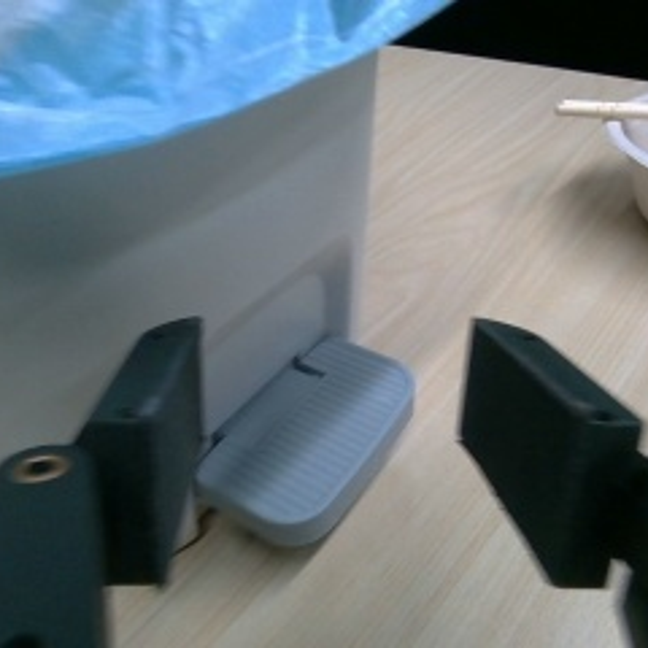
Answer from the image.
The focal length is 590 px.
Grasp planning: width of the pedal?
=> 4.1 centimeters.
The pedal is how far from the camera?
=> 16.5 centimeters.
